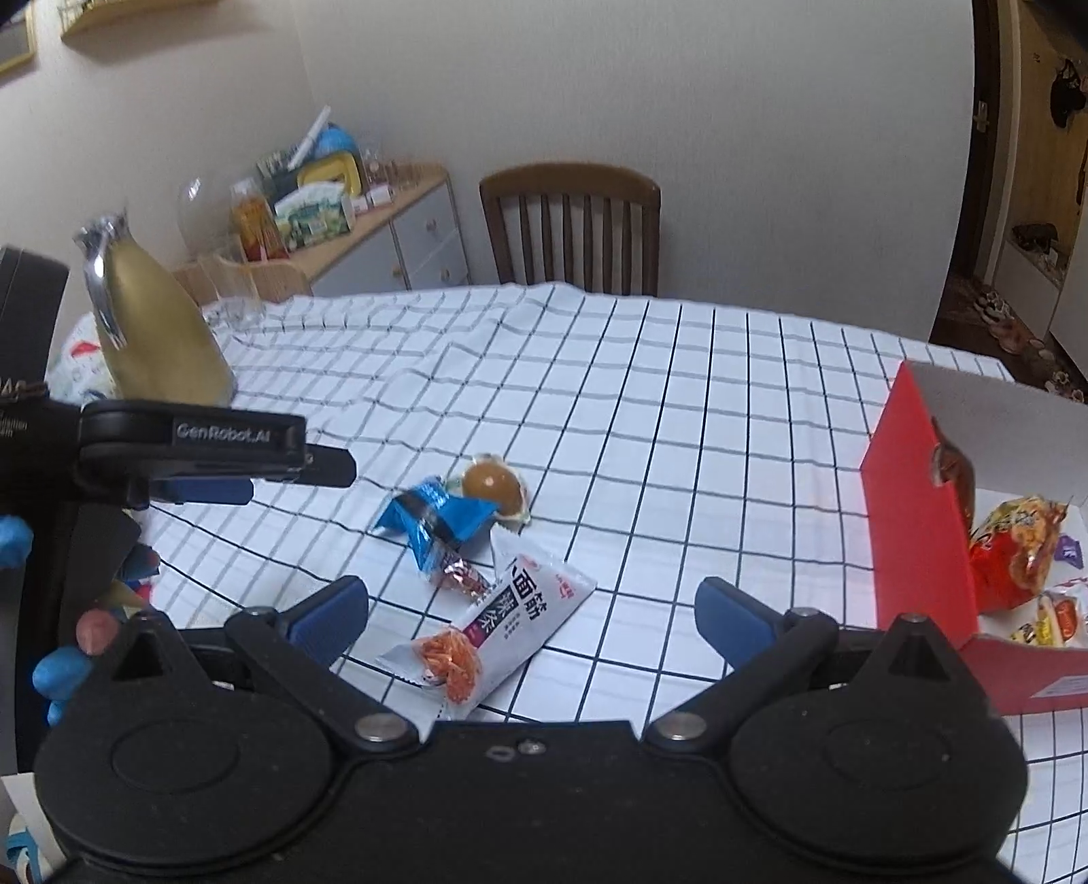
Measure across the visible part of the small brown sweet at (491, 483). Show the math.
Physical size ~ 4.6 cm
Endpoints: (465, 470), (523, 500)
Apparent size = sqrt((523 - 465)**2 + (500 - 470)**2) = 65 px
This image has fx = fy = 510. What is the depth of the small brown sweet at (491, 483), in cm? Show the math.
Distance = focal length * physical size / apparent size = 510 * 4.6 / 65 = 36.1 cm
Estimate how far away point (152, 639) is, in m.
0.067
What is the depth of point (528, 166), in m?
1.005
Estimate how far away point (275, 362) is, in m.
0.576
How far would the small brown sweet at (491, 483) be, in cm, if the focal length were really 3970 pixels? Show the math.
Distance = focal length * physical size / apparent size = 3970 * 4.6 / 65 = 281.0 cm
